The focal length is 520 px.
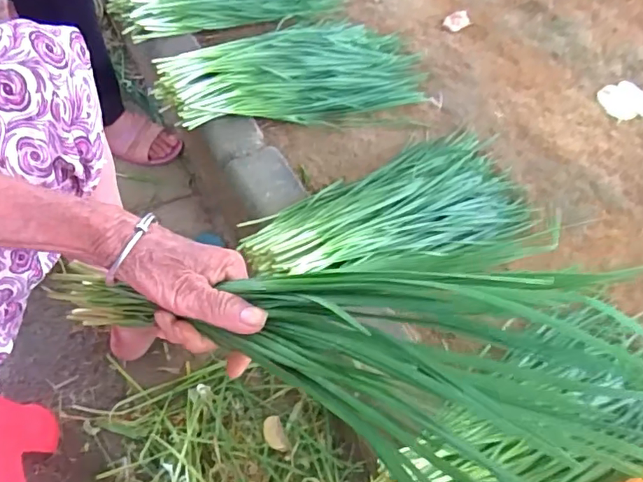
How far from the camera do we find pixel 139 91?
993 mm

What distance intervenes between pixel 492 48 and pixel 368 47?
25.9 centimetres

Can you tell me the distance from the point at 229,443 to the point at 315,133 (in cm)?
50.4

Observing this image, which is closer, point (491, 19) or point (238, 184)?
point (238, 184)

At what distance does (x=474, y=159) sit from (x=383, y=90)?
20.4cm

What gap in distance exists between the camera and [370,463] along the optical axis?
0.689 m

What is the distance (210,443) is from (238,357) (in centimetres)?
36.9

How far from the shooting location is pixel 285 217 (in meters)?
0.729

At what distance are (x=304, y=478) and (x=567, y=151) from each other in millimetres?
683

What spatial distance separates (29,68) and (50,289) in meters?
0.504

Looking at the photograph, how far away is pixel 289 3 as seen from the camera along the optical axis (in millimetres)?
1032

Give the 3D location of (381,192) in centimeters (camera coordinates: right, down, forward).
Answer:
(7.6, -6.6, 73.8)

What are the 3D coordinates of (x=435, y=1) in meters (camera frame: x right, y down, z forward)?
(0.223, -0.492, 1.143)

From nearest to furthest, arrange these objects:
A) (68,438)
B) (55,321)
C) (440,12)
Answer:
1. (68,438)
2. (55,321)
3. (440,12)

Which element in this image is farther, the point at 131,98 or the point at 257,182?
the point at 131,98

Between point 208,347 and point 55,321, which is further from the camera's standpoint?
point 55,321

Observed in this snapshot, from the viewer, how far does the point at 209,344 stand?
0.352 m

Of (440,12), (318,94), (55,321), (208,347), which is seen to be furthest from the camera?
(440,12)

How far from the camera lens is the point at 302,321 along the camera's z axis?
1.065ft

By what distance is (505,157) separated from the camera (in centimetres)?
91.3

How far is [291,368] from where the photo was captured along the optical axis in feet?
1.007

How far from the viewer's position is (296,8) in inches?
40.71

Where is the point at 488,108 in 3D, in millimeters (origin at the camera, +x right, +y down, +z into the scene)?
(279, -228, 973)
